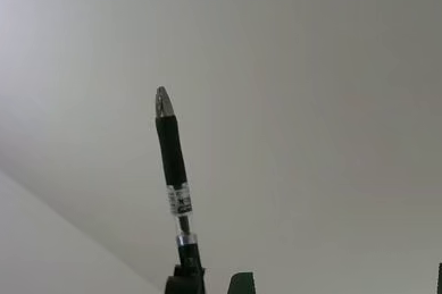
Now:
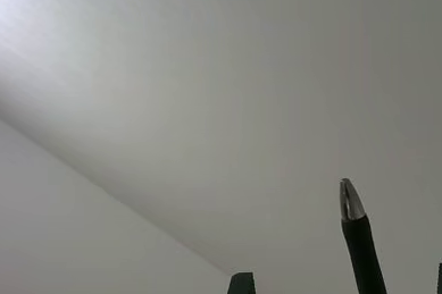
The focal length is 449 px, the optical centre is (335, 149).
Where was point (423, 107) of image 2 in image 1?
[269, 75]
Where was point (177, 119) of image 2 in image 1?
[58, 72]
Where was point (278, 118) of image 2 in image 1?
[152, 77]
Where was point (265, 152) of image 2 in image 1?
[139, 111]
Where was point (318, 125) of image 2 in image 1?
[187, 86]
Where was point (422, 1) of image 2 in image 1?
out of view
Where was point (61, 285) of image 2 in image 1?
out of view
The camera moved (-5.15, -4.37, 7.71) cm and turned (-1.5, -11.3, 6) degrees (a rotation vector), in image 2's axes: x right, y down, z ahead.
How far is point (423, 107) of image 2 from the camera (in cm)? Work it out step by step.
Same point in image 1: (269, 75)
Lens distortion: small
Without the rotation = (269, 75) rotated by (1.5, 11.3, -6) degrees = (350, 66)
Disparity in x = 350 − 423 = -73 px
Pixels from centre = 350 − 335 = 15 px
Depth = (focal length × move right − pixels from centre × move ahead) / disparity = (449 × (-5.15) − 15 × 7.71) / (-73) = (-2312.35 − 115.65) / (-73) = -2428 / (-73) = 33.3 cm
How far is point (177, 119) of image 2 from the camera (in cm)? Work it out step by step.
Same point in image 1: (58, 72)
Lens distortion: small
Without the rotation = (58, 72) rotated by (1.5, 11.3, -6) degrees = (161, 90)
Disparity in y = 90 − 119 = -29 px
Pixels from centre = 90 − 149 = -59 px
Depth = (focal length × move down − pixels from centre × move ahead) / disparity = (449 × (-4.37) − (-59) × 7.71) / (-29) = (-1962.13 − (-454.89)) / (-29) = -1507.24 / (-29) = 52.0 cm
